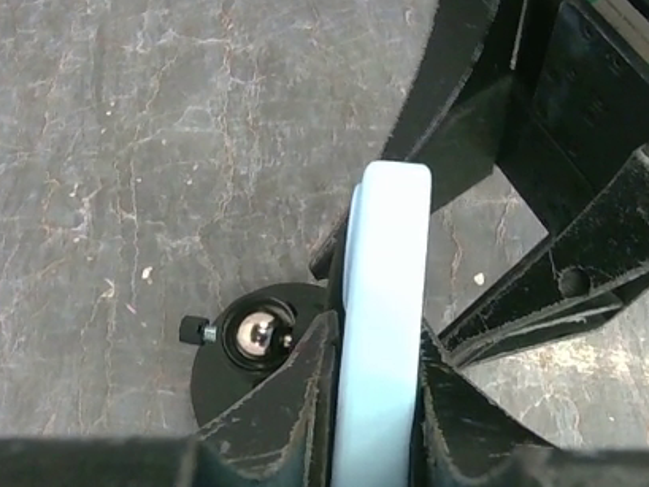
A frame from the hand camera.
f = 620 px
**Question:** Between the spot at [459, 354] and the spot at [257, 465], which is further from where the shot was taken? Reply in plain English.
**Answer:** The more distant is the spot at [459, 354].

**Question:** For this image, is the spot at [302, 486] less than 30 mm away from the camera? True or false?
**Answer:** False

**Question:** Judging from the image, how far is the spot at [257, 465] from the spot at [115, 348]? Reply in plain English.
**Answer:** Roughly 333 mm in a straight line.

**Question:** How far is the spot at [115, 348] from where the picture was taken? Reply in plain English.
**Answer:** Roughly 379 mm from the viewpoint.

**Question:** For the log: distance between the spot at [302, 486] and the spot at [121, 154]? Reply in plain English.
**Answer:** It comes to 390 mm.

**Question:** Please tell me the depth of the spot at [621, 270] as seen from the camera. Reply in plain English.
**Answer:** 140 mm, roughly.

**Question:** For this image, determine the depth of the spot at [460, 181]. Reply in plain English.
**Answer:** That's 216 mm.

